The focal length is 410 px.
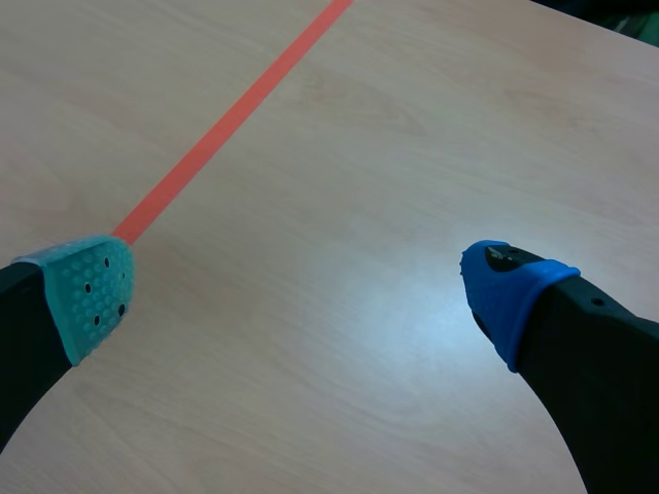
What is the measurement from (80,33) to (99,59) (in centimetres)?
4.5

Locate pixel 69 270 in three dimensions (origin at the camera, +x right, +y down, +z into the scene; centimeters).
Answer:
(-6.0, 0.6, 8.9)

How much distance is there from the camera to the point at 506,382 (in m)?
0.292

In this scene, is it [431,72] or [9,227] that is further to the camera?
[431,72]

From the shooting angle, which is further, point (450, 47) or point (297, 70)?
point (450, 47)

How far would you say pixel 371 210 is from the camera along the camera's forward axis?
0.347m

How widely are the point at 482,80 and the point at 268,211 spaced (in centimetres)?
28.6

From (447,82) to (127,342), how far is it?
39.1cm

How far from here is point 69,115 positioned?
35.8 centimetres

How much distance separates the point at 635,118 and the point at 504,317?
481 millimetres

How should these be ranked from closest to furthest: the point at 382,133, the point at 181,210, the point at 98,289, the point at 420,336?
1. the point at 98,289
2. the point at 420,336
3. the point at 181,210
4. the point at 382,133

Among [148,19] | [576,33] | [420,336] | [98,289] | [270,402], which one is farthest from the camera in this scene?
[576,33]

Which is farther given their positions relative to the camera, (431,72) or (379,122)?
(431,72)

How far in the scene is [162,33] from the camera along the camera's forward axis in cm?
42.0

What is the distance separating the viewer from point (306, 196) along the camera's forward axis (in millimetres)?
346

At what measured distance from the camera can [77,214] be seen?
31.5 cm

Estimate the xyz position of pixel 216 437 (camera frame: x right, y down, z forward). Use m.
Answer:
(-0.076, 0.123, 0.255)

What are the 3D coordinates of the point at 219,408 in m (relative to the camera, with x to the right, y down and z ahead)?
(-0.076, 0.107, 0.263)

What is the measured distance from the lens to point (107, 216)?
0.317 meters

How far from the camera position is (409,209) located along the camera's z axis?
352mm

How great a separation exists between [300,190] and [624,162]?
1.105 ft

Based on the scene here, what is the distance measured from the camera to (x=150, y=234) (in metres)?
0.313

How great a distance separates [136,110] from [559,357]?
0.396 meters
